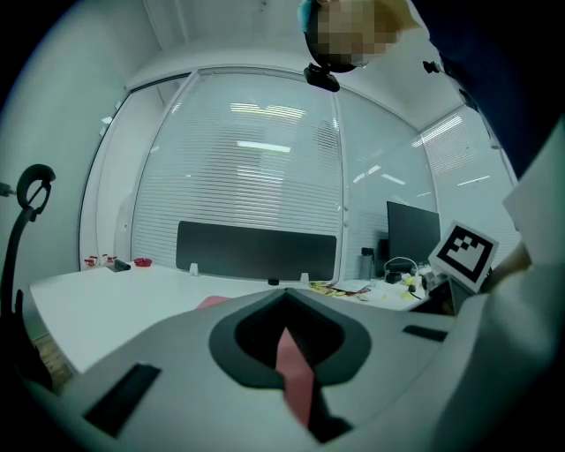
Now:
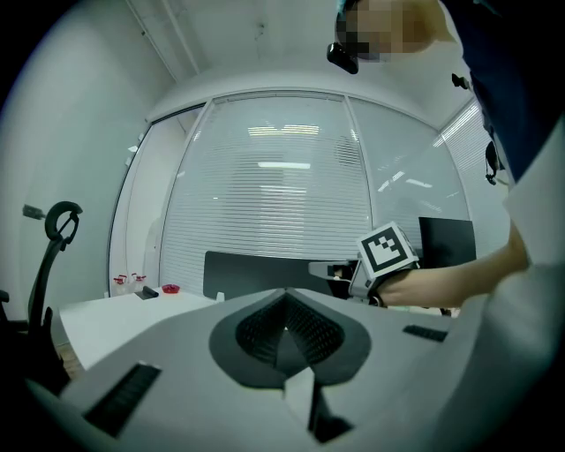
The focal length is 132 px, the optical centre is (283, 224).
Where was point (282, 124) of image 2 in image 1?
[267, 103]
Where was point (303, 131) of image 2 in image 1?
[286, 113]
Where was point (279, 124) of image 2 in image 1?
[263, 102]
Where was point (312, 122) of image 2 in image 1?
[296, 105]
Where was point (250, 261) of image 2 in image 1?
[223, 238]
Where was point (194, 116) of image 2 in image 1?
[176, 86]
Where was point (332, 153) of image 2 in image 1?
[312, 139]
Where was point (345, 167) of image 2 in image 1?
[324, 153]
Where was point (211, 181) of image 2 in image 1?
[187, 156]
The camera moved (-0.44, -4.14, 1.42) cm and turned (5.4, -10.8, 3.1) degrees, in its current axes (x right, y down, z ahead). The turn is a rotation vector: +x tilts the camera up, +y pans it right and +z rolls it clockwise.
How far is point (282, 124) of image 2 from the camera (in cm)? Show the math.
Same point in image 1: (267, 103)
Lens distortion: too large to triangulate
Estimated depth ≈ 82.3 cm
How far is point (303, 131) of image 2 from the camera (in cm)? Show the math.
Same point in image 1: (286, 113)
Lens distortion: too large to triangulate
Estimated depth ≈ 80.1 cm
